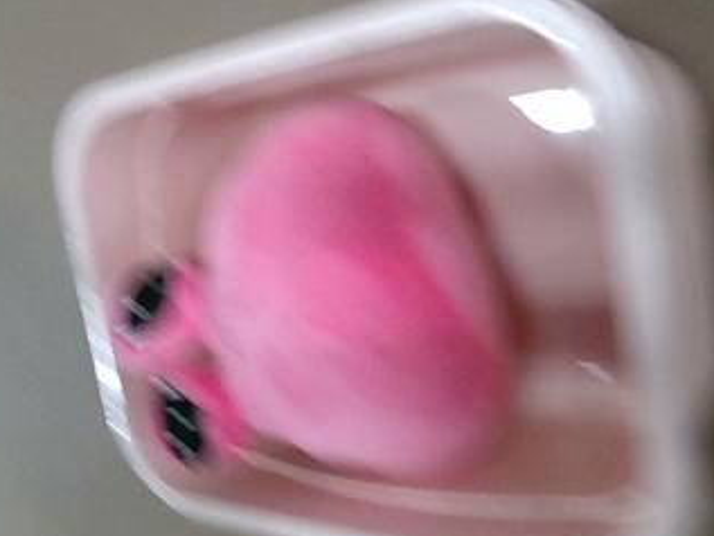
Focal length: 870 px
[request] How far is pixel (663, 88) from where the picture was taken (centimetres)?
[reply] Depth: 37.5 cm.
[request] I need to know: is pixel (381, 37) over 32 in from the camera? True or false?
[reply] False
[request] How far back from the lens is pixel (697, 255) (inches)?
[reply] Looks like 14.8 in.
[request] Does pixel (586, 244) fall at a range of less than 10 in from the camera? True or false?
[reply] False
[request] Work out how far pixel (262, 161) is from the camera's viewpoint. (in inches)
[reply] Around 18.1 in.
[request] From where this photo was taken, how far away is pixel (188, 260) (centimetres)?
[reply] Estimated at 52.4 cm.
